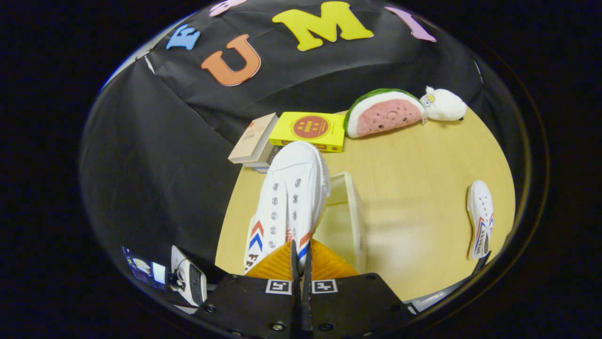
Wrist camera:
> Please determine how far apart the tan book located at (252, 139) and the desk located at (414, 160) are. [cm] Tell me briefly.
Close to 57.6 centimeters.
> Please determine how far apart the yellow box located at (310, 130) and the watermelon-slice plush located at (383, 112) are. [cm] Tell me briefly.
Close to 25.8 centimeters.
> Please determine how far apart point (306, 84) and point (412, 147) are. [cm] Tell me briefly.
Close to 55.1 centimeters.
